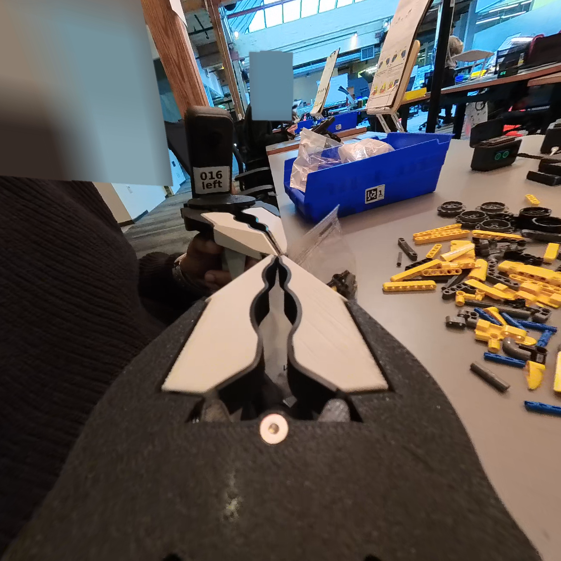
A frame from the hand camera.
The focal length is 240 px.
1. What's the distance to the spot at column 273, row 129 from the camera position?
227.0 cm
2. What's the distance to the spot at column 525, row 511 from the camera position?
12.5 cm
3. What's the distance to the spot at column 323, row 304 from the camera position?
9.5 cm
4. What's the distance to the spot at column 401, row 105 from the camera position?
380.0 cm
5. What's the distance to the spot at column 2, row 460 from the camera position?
12.2 cm
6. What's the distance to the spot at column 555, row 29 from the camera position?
420.3 cm
